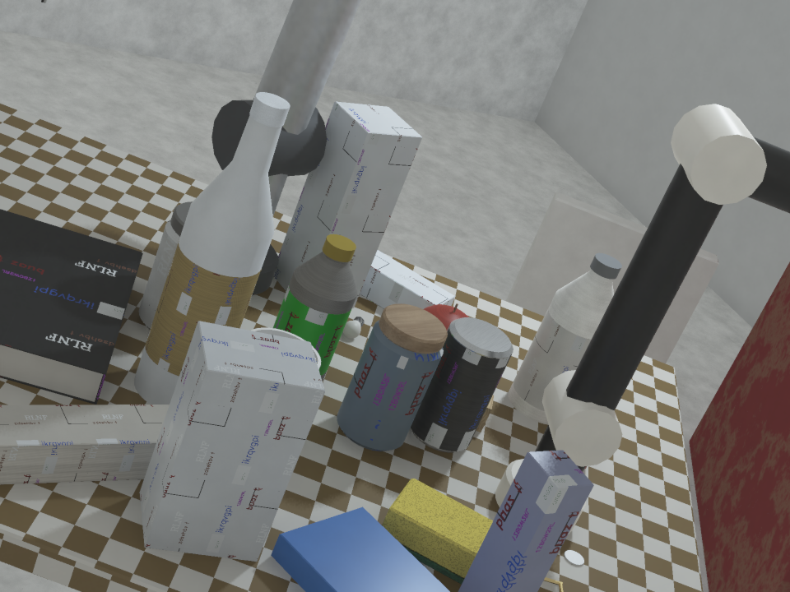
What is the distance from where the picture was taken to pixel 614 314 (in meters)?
1.19

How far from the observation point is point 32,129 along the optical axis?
162.8 cm

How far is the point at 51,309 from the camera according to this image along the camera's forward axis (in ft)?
4.08

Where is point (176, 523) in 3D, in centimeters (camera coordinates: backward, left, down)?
(-105.9, 17.0, 17.7)

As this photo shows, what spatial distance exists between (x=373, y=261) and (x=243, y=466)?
1.809 ft

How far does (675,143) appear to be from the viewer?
114.9cm

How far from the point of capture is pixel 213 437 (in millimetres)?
1023

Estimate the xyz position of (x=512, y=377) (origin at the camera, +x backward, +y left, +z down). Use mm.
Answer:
(-1521, -131, 91)

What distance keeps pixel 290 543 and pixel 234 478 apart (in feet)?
0.28

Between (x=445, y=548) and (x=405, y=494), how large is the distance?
6.2cm

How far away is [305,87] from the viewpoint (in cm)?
136.2

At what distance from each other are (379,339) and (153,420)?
226 millimetres

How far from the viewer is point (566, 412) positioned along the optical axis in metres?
1.22

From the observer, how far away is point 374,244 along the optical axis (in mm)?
1488

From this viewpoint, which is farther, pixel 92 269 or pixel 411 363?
pixel 92 269

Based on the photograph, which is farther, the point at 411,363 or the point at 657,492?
the point at 657,492

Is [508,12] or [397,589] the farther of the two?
[508,12]
